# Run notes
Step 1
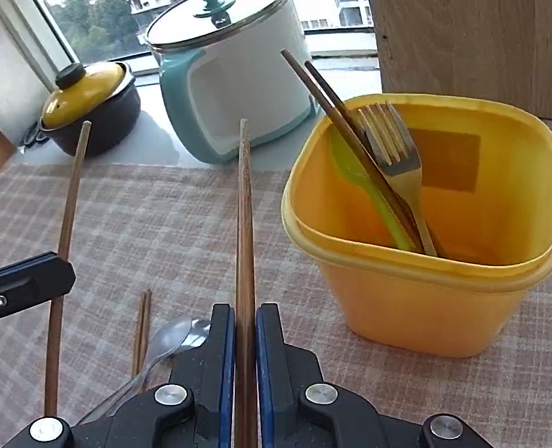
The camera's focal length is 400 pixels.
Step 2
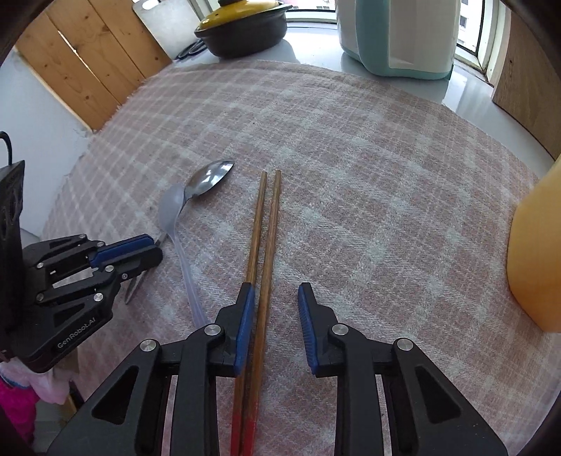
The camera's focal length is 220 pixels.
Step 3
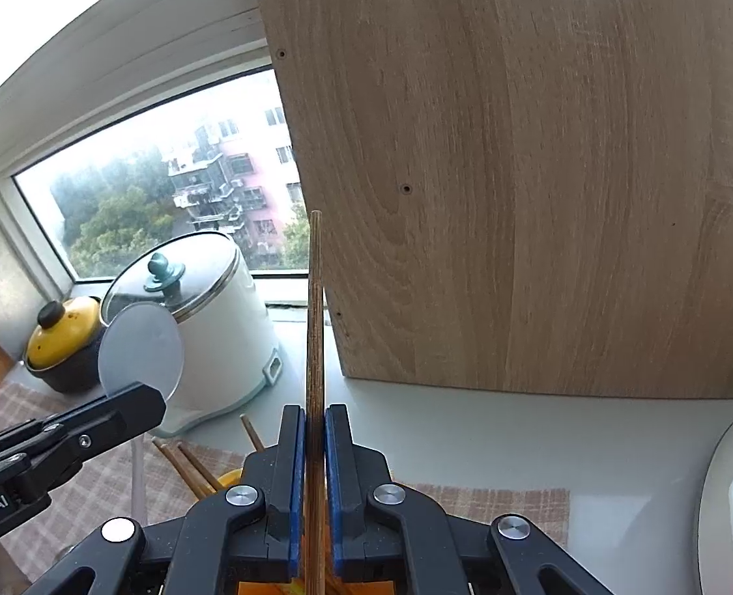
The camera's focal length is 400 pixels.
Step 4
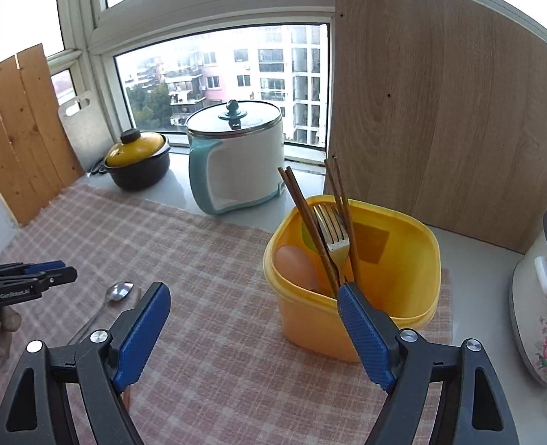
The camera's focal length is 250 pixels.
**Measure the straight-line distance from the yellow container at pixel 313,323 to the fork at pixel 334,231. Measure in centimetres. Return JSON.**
{"result_cm": 8.5}

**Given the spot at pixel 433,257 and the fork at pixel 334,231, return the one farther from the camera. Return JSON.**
{"result": "fork at pixel 334,231"}

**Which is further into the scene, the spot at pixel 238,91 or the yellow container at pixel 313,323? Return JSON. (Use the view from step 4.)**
{"result": "spot at pixel 238,91"}

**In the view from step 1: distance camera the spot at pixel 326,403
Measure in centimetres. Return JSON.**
{"result_cm": 7.7}

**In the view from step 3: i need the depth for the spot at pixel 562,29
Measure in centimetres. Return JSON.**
{"result_cm": 20.1}

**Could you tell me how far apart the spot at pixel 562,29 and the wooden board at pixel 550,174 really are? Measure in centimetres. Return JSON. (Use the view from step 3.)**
{"result_cm": 10.7}

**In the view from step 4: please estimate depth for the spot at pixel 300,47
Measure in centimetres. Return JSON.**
{"result_cm": 40.9}

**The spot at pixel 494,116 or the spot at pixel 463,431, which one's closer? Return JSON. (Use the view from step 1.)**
{"result": "spot at pixel 463,431"}

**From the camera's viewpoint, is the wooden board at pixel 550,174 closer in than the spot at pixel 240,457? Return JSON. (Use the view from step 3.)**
{"result": true}

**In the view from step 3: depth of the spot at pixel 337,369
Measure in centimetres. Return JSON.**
{"result_cm": 44.3}

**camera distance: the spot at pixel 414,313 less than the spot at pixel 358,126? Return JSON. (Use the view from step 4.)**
{"result": true}

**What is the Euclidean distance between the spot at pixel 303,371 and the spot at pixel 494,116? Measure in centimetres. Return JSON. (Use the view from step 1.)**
{"result_cm": 18.9}

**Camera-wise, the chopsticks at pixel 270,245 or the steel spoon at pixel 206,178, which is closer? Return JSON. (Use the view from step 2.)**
{"result": "chopsticks"}

